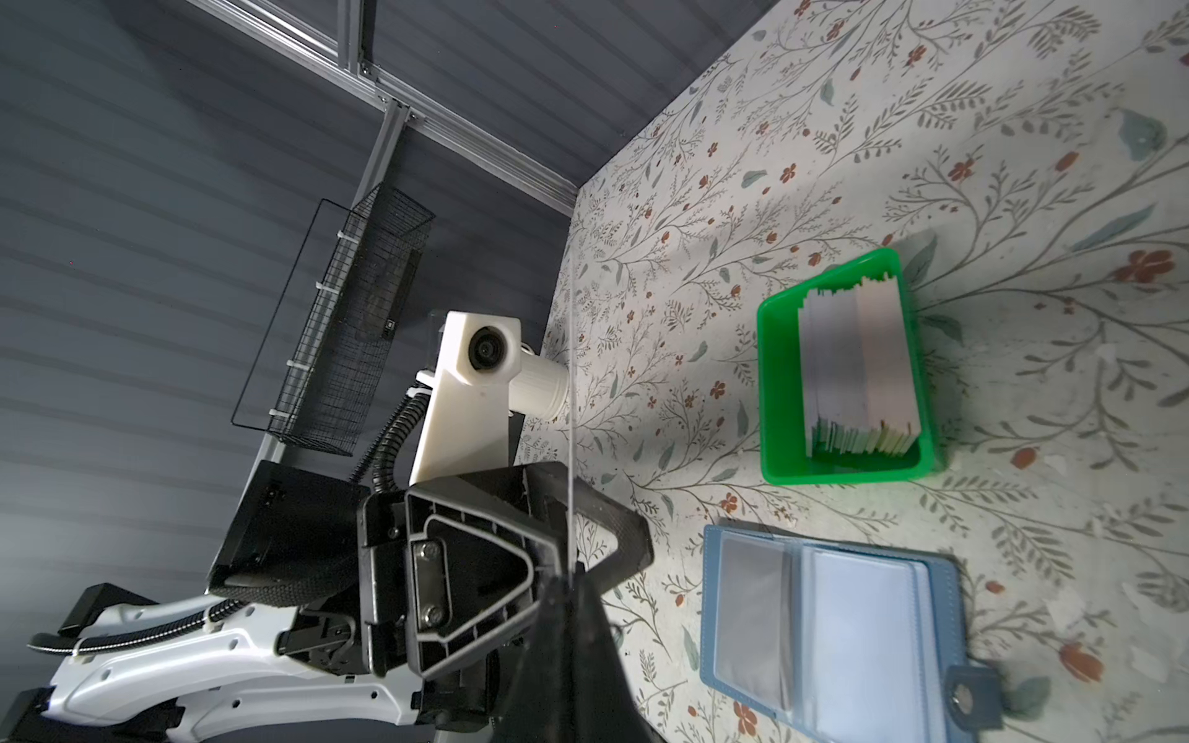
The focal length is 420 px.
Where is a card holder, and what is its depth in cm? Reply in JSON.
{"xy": [711, 618], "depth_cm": 31.2}
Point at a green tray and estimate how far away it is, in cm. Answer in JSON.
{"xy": [778, 385], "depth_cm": 30.2}
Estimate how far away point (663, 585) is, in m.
0.378
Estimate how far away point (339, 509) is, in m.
0.223
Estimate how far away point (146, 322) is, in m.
0.590
